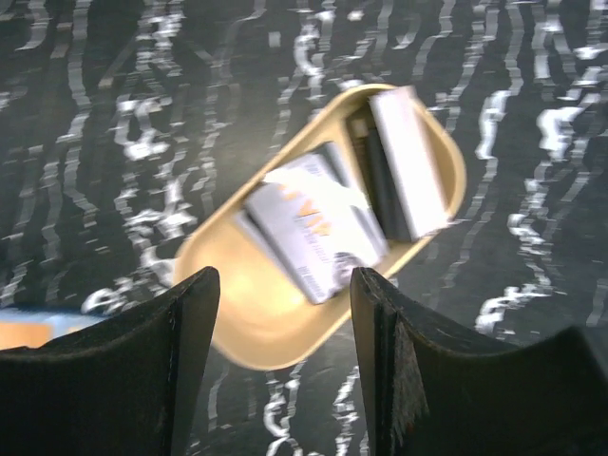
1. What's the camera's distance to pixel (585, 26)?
27.9 centimeters
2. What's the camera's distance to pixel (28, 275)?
24.8 centimeters
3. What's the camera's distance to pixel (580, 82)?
28.2 centimeters
